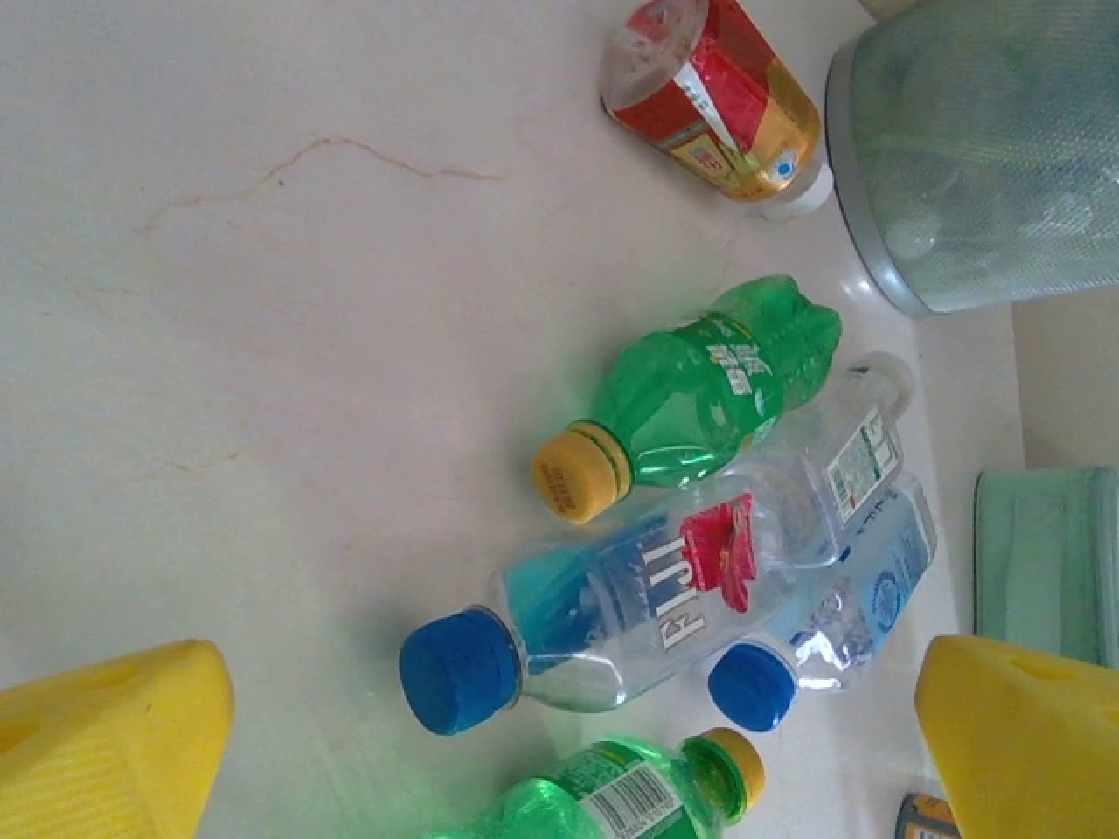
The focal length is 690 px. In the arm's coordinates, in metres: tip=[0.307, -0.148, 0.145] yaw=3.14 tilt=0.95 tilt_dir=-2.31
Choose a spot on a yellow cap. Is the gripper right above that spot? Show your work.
Yellow cap: pixel (581, 471)
Going straight down, the gripper lands at: (252, 617)
Offset right in the picture ≈ 0.086 m
Offset up in the picture ≈ 0.043 m
Picture right, in the arm's axes = (cos(yaw), sin(yaw)) = (cos(3.14), sin(3.14)) = (-1.000, 0.002)
Picture up, in the arm's axes = (-sin(yaw), cos(yaw)) = (-0.002, -1.000)
Move = offset right · picture right + offset up · picture up = 0.086 · (-1.000, 0.002) + 0.043 · (-0.002, -1.000) = (-0.086, -0.043) m
Goal = tip + move = (0.307, -0.148) + (-0.086, -0.043) = (0.221, -0.191) m
Distance to move = √((-0.086)² + (-0.043)²) = 0.096 m
Lined up (within 0.02 m)? 0.096 ≥ 0.02, so no
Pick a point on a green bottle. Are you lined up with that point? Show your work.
Green bottle: pixel (686, 394)
Going straight down, the gripper lands at: (252, 617)
Offset right in the picture ≈ 0.125 m
Offset up in the picture ≈ 0.072 m
Picture right, in the arm's axes = (cos(yaw), sin(yaw)) = (cos(3.14), sin(3.14)) = (-1.000, 0.002)
Picture up, in the arm's axes = (-sin(yaw), cos(yaw)) = (-0.002, -1.000)
Move = offset right · picture right + offset up · picture up = 0.125 · (-1.000, 0.002) + 0.072 · (-0.002, -1.000) = (-0.125, -0.072) m
Goal = tip + move = (0.307, -0.148) + (-0.125, -0.072) = (0.182, -0.220) m
Distance to move = √((-0.125)² + (-0.072)²) = 0.144 m
Lined up (within 0.02 m)? 0.144 ≥ 0.02, so no
